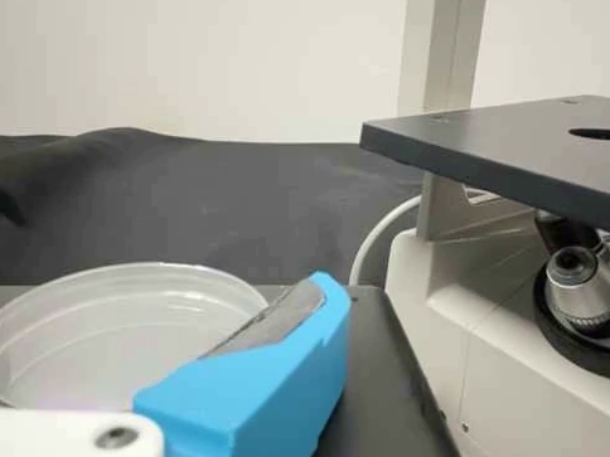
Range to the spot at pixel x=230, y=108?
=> About 111.0 centimetres
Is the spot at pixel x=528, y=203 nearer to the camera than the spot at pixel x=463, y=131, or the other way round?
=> The spot at pixel x=528, y=203
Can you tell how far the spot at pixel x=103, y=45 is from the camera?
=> About 107.4 centimetres
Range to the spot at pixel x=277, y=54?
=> About 106.2 centimetres
